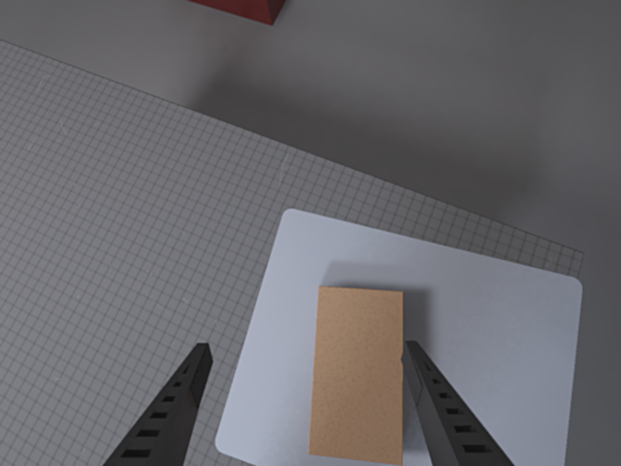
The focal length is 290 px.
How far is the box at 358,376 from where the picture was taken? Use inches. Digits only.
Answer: 10.6
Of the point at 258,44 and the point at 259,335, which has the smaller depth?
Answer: point at 259,335
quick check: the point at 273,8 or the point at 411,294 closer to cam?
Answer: point at 411,294
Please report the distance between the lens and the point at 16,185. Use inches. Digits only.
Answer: 14.5
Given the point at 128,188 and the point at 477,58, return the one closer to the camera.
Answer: point at 128,188
